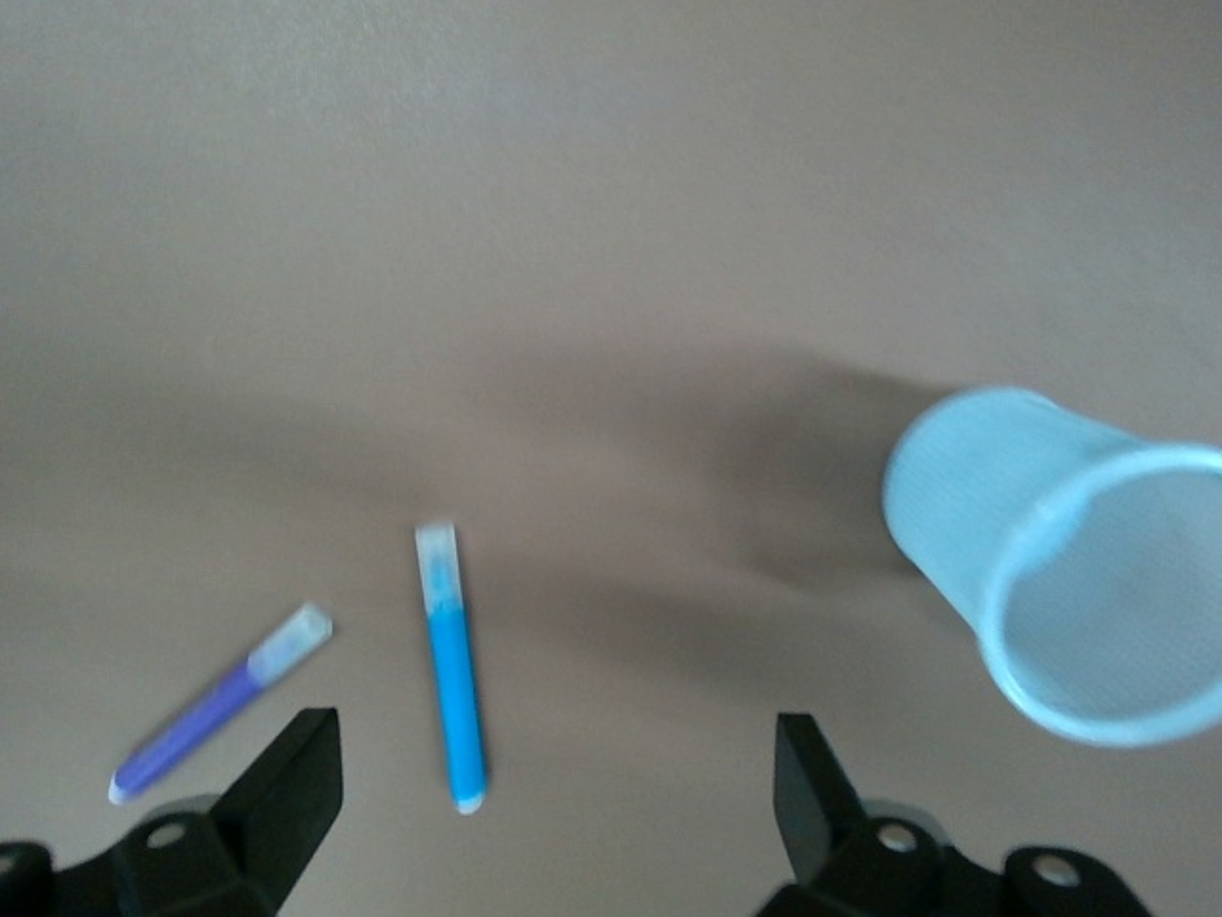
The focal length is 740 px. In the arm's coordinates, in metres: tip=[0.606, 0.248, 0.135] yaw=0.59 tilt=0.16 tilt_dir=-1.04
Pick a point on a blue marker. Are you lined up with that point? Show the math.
Blue marker: at (434, 539)
Where the gripper would land: (588, 518)
Gap right in the picture ~ -0.061 m
Gap up in the picture ~ -0.007 m
Picture right, in the arm's axes = (cos(yaw), sin(yaw)) = (cos(0.59), sin(0.59)) = (0.831, 0.556)
Picture up, in the arm's axes = (-sin(yaw), cos(yaw)) = (-0.556, 0.831)
Move = gap right * picture right + gap up * picture up = -0.061 * (0.831, 0.556) + (-0.007) * (-0.556, 0.831) = (-0.047, -0.040) m
Target = tip + move = (0.606, 0.248) + (-0.047, -0.040) = (0.559, 0.208) m
Distance to move = sqrt((-0.047)**2 + (-0.040)**2) = 0.062 m
Lined up (within 0.02 m)? 0.062 >= 0.02, so no
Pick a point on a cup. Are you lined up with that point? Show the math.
Cup: at (1066, 533)
Where the gripper would land: (588, 518)
Gap right in the picture ~ 0.187 m
Gap up in the picture ~ -0.003 m
Picture right, in the arm's axes = (cos(yaw), sin(yaw)) = (cos(0.59), sin(0.59)) = (0.831, 0.556)
Picture up, in the arm's axes = (-sin(yaw), cos(yaw)) = (-0.556, 0.831)
Move = gap right * picture right + gap up * picture up = 0.187 * (0.831, 0.556) + (-0.003) * (-0.556, 0.831) = (0.157, 0.101) m
Target = tip + move = (0.606, 0.248) + (0.157, 0.101) = (0.763, 0.349) m
Distance to move = sqrt(0.157**2 + 0.101**2) = 0.187 m
Lined up (within 0.02 m)? 0.187 >= 0.02, so no
